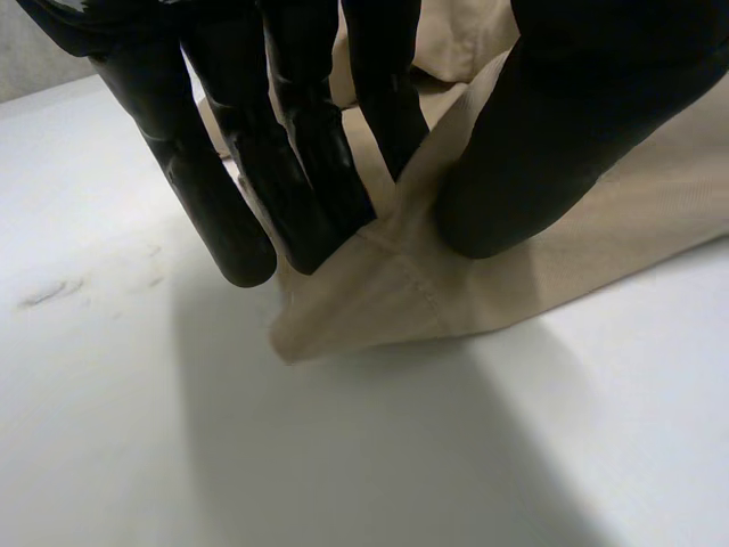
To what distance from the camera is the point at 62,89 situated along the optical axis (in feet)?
1.955

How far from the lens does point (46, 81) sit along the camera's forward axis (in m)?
0.610
